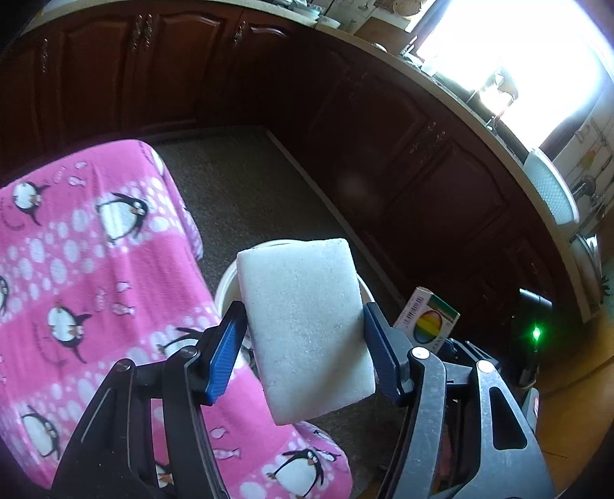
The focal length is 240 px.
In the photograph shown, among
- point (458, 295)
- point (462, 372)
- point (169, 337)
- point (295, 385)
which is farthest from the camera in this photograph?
point (458, 295)

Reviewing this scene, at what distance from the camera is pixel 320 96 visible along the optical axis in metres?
0.969

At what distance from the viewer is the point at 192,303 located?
184mm

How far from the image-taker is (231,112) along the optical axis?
108.9cm

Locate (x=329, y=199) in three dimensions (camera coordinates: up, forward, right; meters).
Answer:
(0.259, 1.171, 0.128)

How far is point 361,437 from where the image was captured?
0.662 metres

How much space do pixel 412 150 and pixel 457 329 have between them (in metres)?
0.766

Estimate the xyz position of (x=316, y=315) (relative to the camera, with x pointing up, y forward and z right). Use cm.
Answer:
(-3.0, 10.8, 0.6)

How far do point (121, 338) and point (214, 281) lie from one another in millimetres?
678

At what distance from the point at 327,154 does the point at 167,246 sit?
3.371ft

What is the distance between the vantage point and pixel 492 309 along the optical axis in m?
0.683

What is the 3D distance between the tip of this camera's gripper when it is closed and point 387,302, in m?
1.002

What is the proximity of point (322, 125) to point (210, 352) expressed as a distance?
3.800 feet

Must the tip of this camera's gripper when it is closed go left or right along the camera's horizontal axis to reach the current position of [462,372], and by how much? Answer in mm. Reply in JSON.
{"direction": "right", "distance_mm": 59}

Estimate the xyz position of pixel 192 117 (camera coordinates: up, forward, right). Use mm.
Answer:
(676, 963, -568)

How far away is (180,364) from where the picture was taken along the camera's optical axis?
0.222ft

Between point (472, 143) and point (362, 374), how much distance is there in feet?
2.731

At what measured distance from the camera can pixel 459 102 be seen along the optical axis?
554 millimetres

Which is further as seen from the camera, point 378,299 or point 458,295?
point 378,299

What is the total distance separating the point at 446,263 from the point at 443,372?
90.4 cm

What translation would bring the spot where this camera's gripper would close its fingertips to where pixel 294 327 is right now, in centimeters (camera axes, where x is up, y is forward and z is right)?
(0.0, -2.6, -0.4)

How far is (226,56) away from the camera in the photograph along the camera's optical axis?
0.757 meters

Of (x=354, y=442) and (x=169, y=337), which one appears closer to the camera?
(x=169, y=337)

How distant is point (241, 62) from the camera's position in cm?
83.1

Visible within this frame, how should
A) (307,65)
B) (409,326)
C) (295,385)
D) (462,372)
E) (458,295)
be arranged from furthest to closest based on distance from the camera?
(307,65) → (458,295) → (409,326) → (295,385) → (462,372)

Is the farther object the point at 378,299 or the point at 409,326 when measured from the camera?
the point at 378,299

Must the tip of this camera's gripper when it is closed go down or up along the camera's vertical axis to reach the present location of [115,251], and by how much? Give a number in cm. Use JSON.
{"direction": "up", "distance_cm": 3.4}
